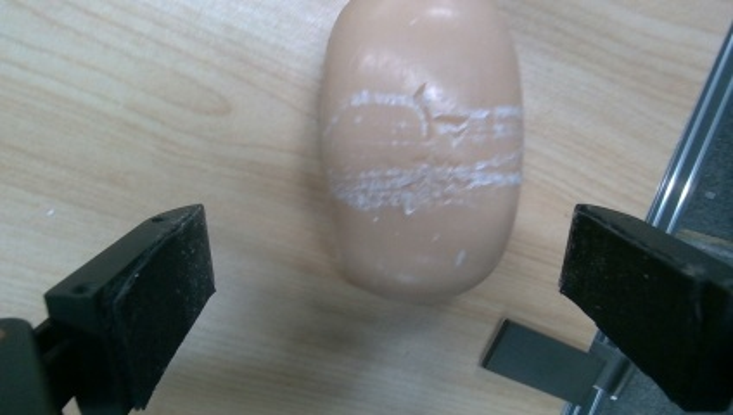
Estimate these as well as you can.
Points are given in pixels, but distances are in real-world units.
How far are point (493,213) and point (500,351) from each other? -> 0.063 m
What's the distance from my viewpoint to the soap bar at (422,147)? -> 0.096 m
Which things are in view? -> Beige oval object, black gripper jaws, wood-grain surface, dark flat tab, clear-edged item
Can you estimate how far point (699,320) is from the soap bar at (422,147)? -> 0.063 m
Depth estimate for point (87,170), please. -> 0.116 m
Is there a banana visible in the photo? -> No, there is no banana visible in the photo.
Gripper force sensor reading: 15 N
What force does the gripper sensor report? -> The gripper sensor reports a force of 15 N.
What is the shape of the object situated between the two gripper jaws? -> A rounded, elongated oval
